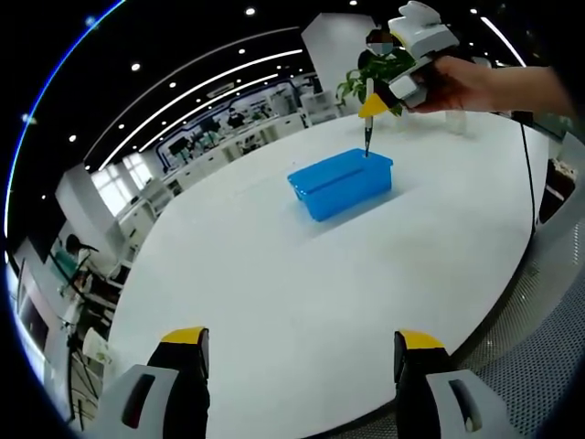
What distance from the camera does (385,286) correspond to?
0.190 meters

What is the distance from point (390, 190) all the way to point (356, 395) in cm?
31.0

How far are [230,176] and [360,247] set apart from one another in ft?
2.235

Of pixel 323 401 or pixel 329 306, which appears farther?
pixel 329 306

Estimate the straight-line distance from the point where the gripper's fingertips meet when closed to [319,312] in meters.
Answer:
0.083

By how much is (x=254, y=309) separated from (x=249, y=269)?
2.91 inches

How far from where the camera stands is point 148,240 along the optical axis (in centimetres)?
58.9

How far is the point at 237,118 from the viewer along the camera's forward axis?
4246 mm

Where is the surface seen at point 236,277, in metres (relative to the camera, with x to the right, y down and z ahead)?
(-0.102, 0.059, 0.275)

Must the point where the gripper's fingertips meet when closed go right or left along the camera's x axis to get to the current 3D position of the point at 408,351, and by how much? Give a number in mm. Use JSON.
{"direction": "right", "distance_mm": 49}

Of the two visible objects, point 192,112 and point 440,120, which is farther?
point 192,112

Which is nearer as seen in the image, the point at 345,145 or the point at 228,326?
the point at 228,326

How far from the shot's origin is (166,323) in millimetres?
245

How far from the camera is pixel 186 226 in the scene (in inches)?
20.25

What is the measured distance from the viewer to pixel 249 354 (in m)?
0.178

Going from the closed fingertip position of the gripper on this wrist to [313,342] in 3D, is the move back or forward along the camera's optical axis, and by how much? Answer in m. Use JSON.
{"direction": "forward", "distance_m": 0.056}

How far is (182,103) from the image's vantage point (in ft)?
11.677

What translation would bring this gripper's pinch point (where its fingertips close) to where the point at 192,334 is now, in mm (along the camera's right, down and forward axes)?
(-65, -5, -31)

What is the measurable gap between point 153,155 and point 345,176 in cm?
622.2

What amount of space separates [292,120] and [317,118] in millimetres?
374

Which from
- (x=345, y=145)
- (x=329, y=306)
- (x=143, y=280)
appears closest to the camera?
(x=329, y=306)

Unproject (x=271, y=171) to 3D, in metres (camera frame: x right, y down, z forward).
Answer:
(-0.101, -0.213, 0.583)

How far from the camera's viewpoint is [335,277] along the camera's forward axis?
8.70 inches

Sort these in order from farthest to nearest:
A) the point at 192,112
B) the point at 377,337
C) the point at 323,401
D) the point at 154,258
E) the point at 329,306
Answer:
the point at 192,112 > the point at 154,258 > the point at 329,306 > the point at 377,337 > the point at 323,401

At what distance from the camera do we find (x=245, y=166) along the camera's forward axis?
75.7 cm

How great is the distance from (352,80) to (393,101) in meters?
0.575

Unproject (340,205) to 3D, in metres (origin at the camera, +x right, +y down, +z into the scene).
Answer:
(0.059, -0.053, 0.300)
